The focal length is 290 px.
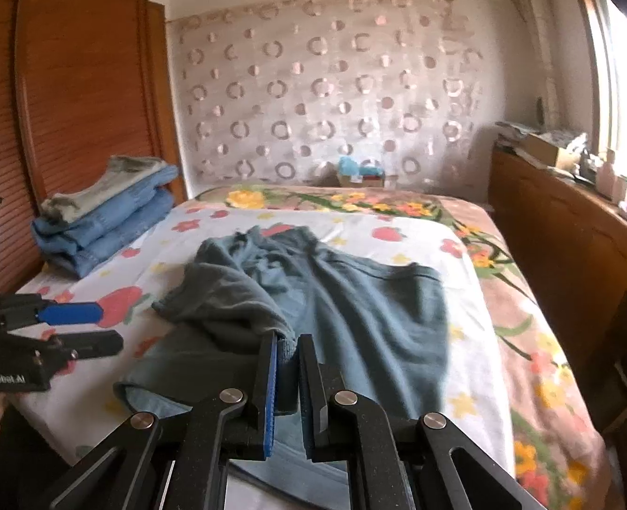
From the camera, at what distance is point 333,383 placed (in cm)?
8.6

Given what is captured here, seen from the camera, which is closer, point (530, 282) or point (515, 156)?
point (530, 282)

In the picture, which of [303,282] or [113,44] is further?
[113,44]

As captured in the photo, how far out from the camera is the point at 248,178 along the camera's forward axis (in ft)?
7.269

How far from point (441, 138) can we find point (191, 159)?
6.469 feet

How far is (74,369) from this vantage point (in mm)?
193

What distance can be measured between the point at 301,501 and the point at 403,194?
4.701ft

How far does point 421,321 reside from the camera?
0.830 ft

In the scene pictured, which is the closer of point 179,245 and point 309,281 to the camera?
point 309,281

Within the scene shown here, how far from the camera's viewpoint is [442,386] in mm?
187

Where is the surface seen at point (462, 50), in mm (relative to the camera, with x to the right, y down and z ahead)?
(1072, -1413, 1433)

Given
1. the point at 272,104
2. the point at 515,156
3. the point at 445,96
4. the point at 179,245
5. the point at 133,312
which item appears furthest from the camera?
the point at 272,104

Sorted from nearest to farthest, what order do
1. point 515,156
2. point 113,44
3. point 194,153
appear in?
1. point 113,44
2. point 515,156
3. point 194,153

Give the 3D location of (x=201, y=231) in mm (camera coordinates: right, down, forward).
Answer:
(-185, -40, 454)

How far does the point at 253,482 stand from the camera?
0.134 metres

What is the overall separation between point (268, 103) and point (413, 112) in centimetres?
103.7

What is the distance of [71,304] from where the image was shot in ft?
0.557

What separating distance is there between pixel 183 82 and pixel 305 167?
4.039ft

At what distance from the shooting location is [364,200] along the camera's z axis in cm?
135.0

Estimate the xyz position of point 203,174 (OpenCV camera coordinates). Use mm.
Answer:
(-915, -688, 2247)

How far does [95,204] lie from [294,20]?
6.500ft

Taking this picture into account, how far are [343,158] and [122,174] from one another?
176.1cm

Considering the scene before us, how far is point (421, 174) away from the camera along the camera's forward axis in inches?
76.48
